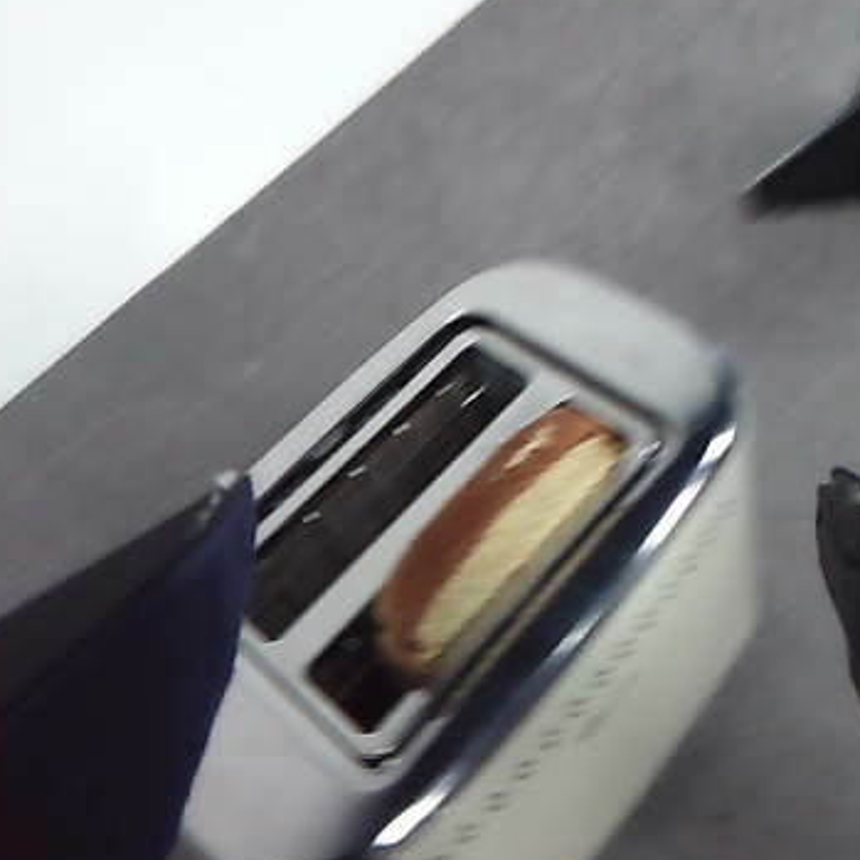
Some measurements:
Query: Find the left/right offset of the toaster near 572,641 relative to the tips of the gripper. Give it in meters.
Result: My estimate is 0.012 m right.
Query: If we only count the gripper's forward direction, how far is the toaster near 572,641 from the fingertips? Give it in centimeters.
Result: 19.7 cm.
